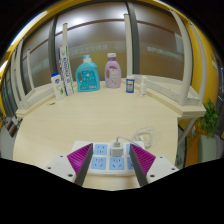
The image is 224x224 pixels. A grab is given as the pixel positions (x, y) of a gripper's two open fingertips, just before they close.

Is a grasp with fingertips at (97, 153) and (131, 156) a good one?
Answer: No

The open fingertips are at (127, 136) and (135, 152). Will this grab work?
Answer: No

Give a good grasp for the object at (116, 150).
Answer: [[106, 148], [127, 147]]

